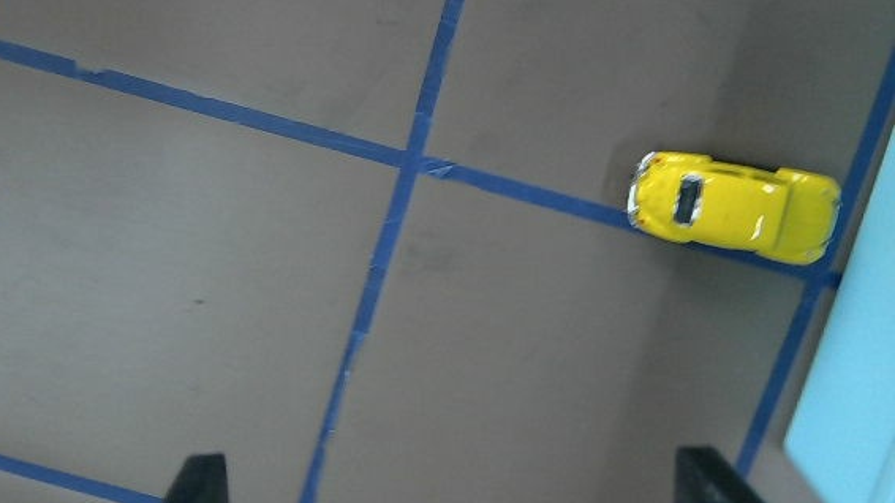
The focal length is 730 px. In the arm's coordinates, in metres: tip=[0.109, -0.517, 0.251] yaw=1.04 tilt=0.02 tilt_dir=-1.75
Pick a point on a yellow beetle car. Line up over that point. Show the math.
Yellow beetle car: at (777, 215)
Spot straight below the gripper: (426, 258)
Offset right in the picture: about 0.177 m
Offset up in the picture: about 0.026 m
Picture right, in the arm's axes = (cos(yaw), sin(yaw)) = (cos(1.04), sin(1.04)) = (0.506, 0.862)
Picture up, in the arm's axes = (-sin(yaw), cos(yaw)) = (-0.862, 0.506)
Move = offset right * picture right + offset up * picture up = 0.177 * (0.506, 0.862) + 0.026 * (-0.862, 0.506) = (0.067, 0.166) m
Goal = tip + move = (0.109, -0.517) + (0.067, 0.166) = (0.176, -0.351) m
Distance to move = sqrt(0.067^2 + 0.166^2) = 0.179 m
Lined up before the move (within 0.02 m)? 0.179 >= 0.02, so no
